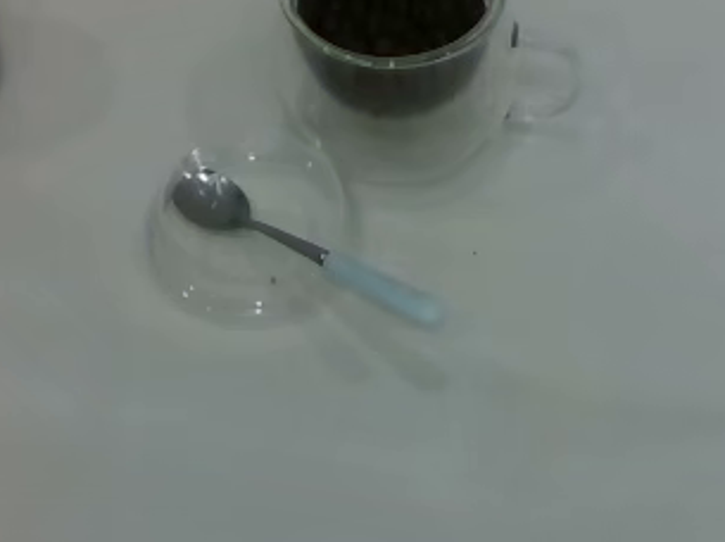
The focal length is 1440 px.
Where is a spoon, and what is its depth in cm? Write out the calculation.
Pixel: (212, 200)
Edges: (175, 179), (428, 327)
Size in the image = √((428 - 175)² + (327 - 179)²) = 293 px
Physical size ≈ 12.3 cm
Distance = focal length × physical size / size in the image = 1440 × 12.3 / 293 = 60.5 cm
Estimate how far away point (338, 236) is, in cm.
58.7
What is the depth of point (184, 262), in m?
0.58
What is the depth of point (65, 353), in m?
0.55
